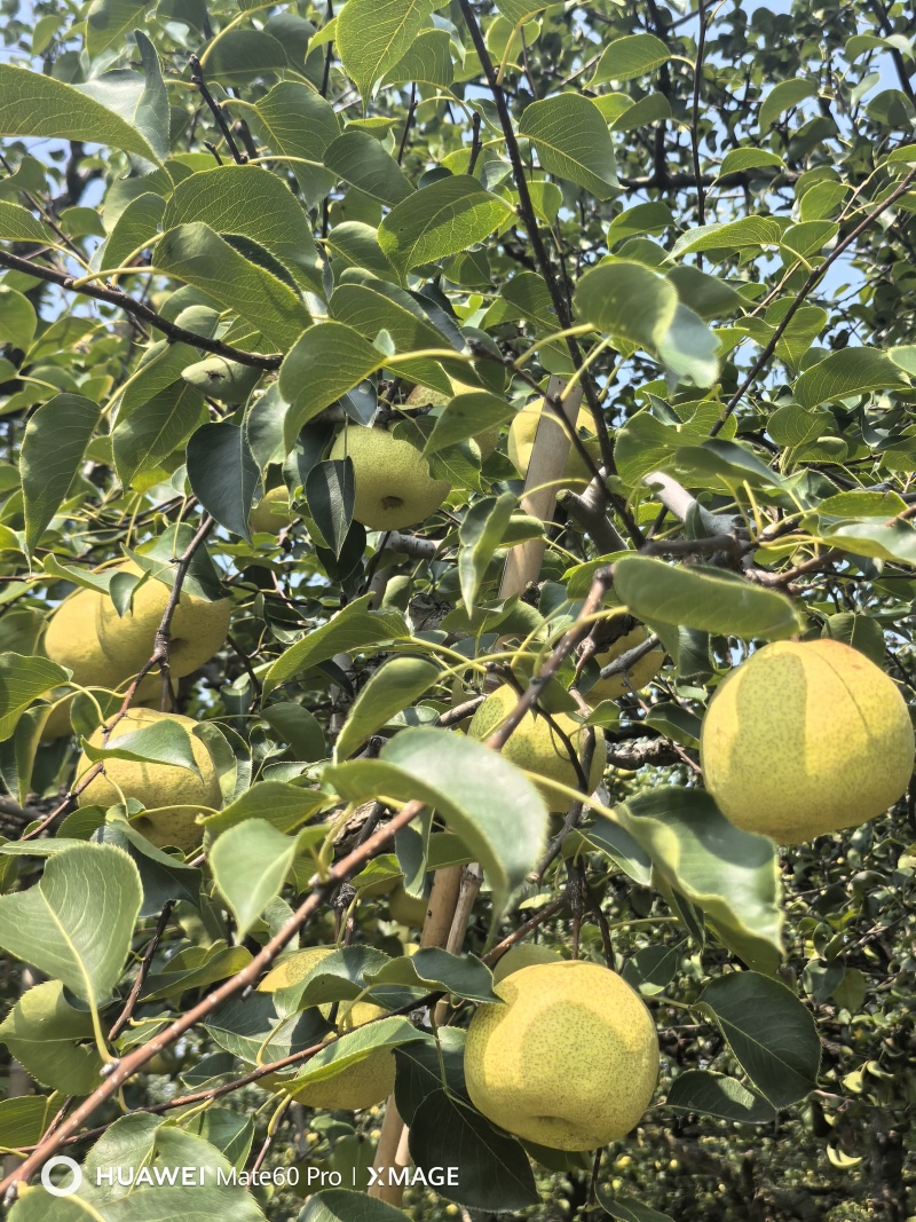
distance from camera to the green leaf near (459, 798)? about 20.2 inches
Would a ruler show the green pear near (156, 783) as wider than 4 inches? no
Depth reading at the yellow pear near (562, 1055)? about 26.7 inches
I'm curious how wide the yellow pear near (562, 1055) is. about 3.2 inches
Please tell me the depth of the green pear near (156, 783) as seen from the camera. about 34.9 inches
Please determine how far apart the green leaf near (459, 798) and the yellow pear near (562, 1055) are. about 8.4 inches
